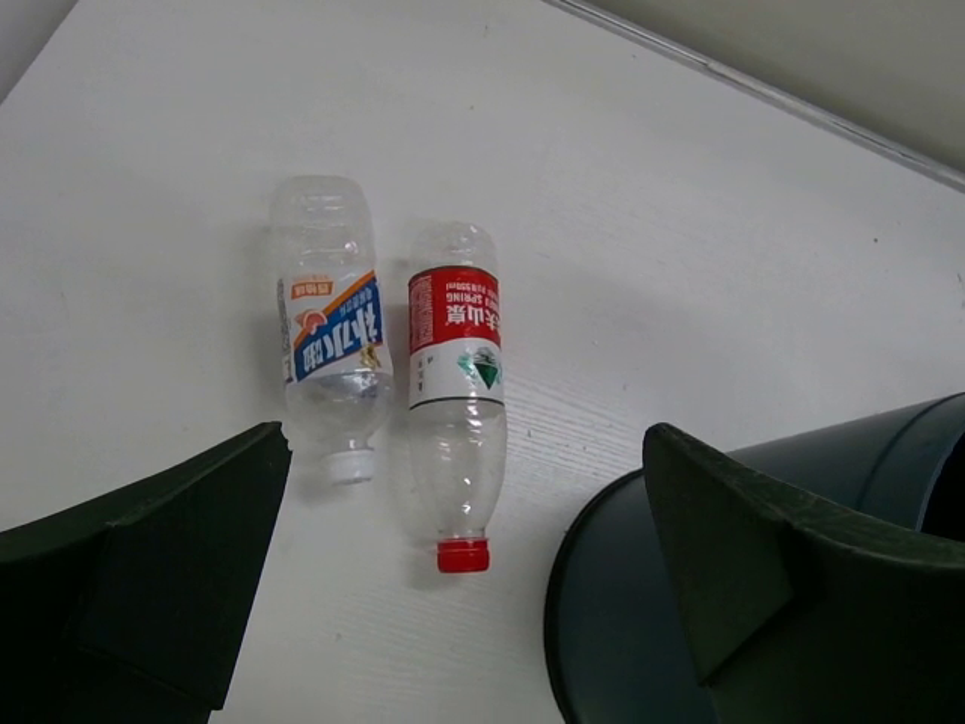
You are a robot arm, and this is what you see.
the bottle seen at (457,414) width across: 5.9 centimetres
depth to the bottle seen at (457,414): 36.6 centimetres
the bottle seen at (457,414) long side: 22.8 centimetres
